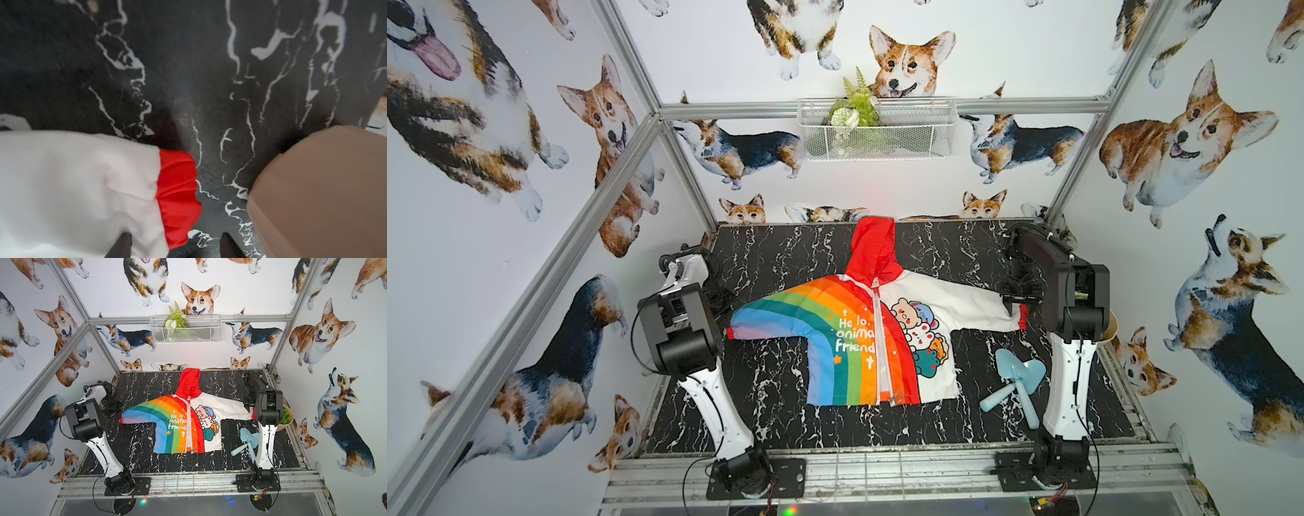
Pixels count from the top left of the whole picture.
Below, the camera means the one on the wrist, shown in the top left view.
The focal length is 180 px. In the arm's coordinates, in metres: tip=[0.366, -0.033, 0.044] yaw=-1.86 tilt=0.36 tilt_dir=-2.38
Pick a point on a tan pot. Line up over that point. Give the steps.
Tan pot: at (342, 200)
Spot straight below the gripper: (174, 232)
Gap right in the image: about 0.087 m
Gap up in the image: about 0.017 m
Image right, in the arm's axes = (cos(yaw), sin(yaw)) = (cos(-1.86), sin(-1.86)) = (-0.285, -0.958)
Image up, in the arm's axes = (-sin(yaw), cos(yaw)) = (0.958, -0.285)
Move = gap right * image right + gap up * image up = 0.087 * (-0.285, -0.958) + 0.017 * (0.958, -0.285) = (-0.009, -0.088) m
New position = tip + move = (0.366, -0.033) + (-0.009, -0.088) = (0.357, -0.121) m
Length of the move = sqrt((-0.009)^2 + (-0.088)^2) = 0.088 m
Already lined up (within 0.02 m)? 0.088 >= 0.02, so no
